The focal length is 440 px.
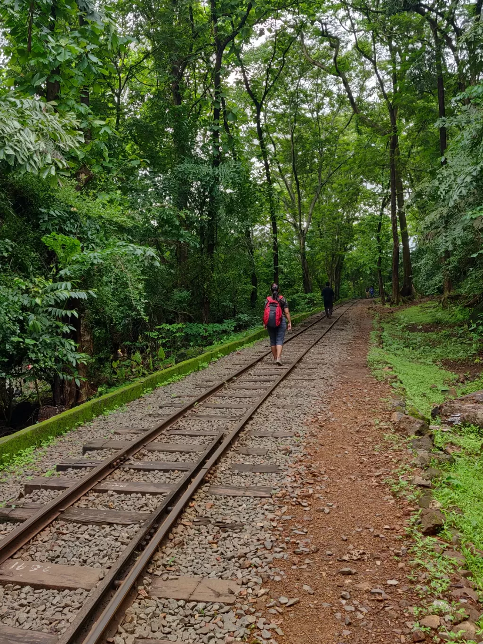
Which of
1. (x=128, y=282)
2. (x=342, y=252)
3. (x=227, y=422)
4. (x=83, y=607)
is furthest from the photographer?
(x=342, y=252)

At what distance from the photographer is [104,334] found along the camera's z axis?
472 inches

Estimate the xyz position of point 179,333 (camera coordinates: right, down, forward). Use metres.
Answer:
(-1.97, 0.34, 13.90)

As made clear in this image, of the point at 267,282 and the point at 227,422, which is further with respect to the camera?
the point at 267,282

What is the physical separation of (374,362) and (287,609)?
27.8 feet

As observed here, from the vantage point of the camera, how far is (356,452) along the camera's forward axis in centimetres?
598

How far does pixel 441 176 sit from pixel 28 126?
10.5m

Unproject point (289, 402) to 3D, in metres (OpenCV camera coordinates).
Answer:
(0.86, 1.44, 8.19)

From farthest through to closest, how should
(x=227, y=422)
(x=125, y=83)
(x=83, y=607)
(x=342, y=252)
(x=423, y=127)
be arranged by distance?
1. (x=342, y=252)
2. (x=423, y=127)
3. (x=125, y=83)
4. (x=227, y=422)
5. (x=83, y=607)

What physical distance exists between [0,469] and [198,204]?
1222 centimetres

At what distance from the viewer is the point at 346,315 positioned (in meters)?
25.2

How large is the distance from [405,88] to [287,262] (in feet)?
42.9

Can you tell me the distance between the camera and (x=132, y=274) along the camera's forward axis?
933 cm

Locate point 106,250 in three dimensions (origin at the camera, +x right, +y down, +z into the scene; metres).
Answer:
(-2.59, -1.38, 8.33)

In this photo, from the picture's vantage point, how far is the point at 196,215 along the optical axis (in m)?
15.6

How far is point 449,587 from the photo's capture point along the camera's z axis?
3.37 m

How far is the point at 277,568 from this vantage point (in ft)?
12.3

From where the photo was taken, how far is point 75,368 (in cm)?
917

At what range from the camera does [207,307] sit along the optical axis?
1722cm

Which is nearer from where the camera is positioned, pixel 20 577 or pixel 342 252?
pixel 20 577

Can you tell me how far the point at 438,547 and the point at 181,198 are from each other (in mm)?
13800

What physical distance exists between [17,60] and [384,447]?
31.3 ft

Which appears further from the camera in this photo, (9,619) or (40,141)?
(40,141)
